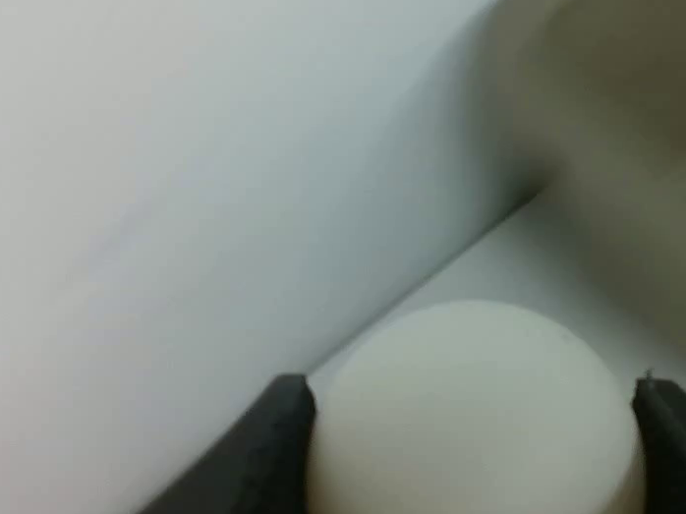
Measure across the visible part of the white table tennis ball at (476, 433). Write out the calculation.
Real size ≈ 3.8 cm
Edges: (314, 433), (638, 433)
Size in pixels = 638 − 314 = 324 px
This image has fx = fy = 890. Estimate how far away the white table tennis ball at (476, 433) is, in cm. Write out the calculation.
Distance = focal length × real size / size in pixels = 890 × 3.8 / 324 = 10.4 cm
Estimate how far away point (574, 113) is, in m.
0.208
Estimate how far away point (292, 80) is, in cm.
21.2
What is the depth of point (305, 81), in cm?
21.6
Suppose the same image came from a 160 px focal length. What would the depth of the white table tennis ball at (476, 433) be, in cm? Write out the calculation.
Distance = focal length × real size / size in pixels = 160 × 3.8 / 324 = 1.9 cm
